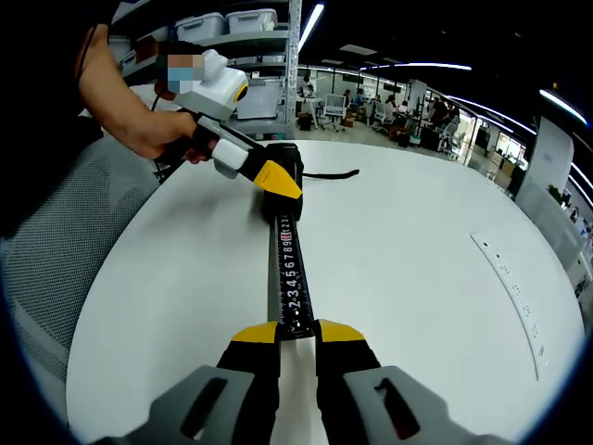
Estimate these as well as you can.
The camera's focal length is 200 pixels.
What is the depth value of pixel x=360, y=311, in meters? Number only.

0.156

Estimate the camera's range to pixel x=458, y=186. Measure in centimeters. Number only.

40.7

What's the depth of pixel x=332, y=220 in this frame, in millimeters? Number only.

255

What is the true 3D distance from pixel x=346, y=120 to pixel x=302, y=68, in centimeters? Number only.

235.6

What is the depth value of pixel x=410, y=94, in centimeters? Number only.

400.5

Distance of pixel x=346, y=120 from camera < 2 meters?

no

